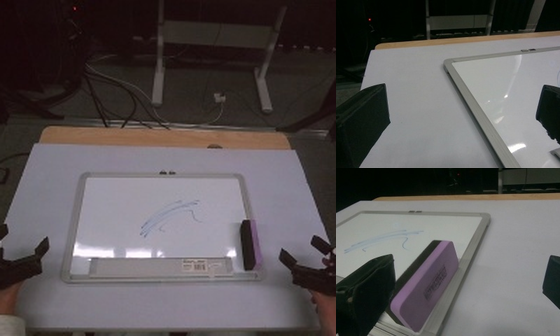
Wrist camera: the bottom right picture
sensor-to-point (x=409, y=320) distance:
15.1cm
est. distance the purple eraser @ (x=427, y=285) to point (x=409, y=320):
4.0cm
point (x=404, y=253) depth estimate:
29.2cm
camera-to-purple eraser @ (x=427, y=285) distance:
17.1cm
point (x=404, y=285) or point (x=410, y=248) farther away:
Point (x=410, y=248)
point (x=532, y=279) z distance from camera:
19.9cm
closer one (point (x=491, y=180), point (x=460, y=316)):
Point (x=460, y=316)
